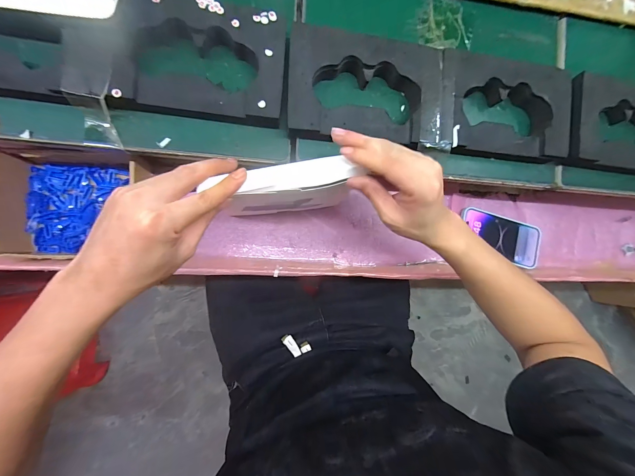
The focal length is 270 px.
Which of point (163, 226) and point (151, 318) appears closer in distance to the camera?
point (163, 226)

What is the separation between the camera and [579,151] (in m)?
0.38

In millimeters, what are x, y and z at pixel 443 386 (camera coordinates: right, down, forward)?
(563, 665, 1198)

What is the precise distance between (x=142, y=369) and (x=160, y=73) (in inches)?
41.54

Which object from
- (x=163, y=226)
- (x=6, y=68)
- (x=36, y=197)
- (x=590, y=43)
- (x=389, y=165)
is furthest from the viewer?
(x=590, y=43)

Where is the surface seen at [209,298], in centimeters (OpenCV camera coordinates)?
(-20.5, 11.5, 51.0)

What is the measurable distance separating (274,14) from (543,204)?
0.56 meters

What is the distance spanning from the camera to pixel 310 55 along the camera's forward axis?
31.9cm

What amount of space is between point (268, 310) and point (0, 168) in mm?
407

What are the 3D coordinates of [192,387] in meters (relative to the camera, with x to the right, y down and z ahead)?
(-0.464, 0.556, 0.993)

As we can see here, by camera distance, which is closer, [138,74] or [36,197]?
[138,74]

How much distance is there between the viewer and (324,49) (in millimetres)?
322

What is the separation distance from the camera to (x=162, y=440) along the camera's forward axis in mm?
999

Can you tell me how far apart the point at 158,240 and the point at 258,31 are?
0.876 feet

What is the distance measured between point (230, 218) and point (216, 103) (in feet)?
0.56

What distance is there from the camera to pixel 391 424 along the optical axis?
26.4 cm

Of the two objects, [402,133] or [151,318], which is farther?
[151,318]

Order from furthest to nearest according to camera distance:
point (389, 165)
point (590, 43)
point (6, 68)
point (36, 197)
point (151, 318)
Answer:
point (151, 318), point (590, 43), point (36, 197), point (6, 68), point (389, 165)

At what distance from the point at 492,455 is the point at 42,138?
53.3cm

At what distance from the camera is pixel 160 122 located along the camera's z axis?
0.32 metres

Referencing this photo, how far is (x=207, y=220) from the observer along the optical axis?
0.851ft

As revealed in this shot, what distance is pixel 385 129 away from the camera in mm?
346

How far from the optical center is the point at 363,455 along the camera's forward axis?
0.23m
